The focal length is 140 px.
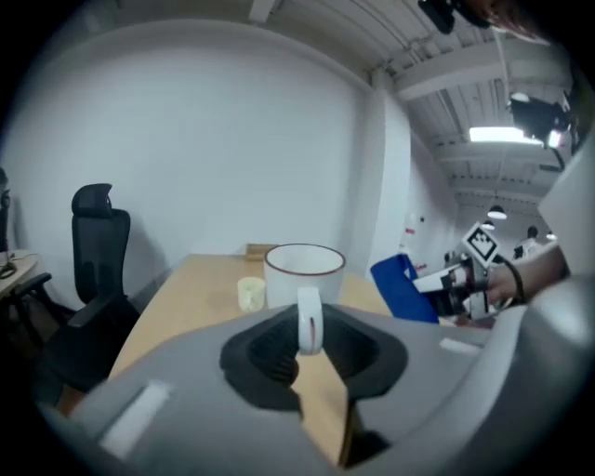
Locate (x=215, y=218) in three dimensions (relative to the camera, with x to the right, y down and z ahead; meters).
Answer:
(-0.505, -0.107, 0.761)

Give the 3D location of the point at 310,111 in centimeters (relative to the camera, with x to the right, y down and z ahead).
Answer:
(7.8, -93.3, 82.8)

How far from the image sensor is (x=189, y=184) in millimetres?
648

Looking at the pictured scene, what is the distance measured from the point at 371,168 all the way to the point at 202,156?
1232 mm

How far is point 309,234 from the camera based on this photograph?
104.3 cm

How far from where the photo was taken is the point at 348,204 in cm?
113.8

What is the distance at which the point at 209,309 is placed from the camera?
14.17 inches

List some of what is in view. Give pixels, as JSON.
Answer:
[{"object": "mug", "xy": [303, 272]}]

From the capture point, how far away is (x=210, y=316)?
0.333m

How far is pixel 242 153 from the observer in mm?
735

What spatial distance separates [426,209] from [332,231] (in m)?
2.154

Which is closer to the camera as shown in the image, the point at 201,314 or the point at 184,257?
the point at 201,314

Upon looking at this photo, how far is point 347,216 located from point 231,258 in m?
0.949

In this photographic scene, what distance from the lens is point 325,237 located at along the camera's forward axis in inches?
43.65

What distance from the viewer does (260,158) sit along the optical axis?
789 mm

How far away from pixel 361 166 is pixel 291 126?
696mm

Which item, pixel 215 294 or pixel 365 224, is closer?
pixel 215 294

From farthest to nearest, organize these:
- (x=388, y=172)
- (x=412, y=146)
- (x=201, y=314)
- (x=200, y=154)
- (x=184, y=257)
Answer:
(x=412, y=146), (x=388, y=172), (x=184, y=257), (x=200, y=154), (x=201, y=314)
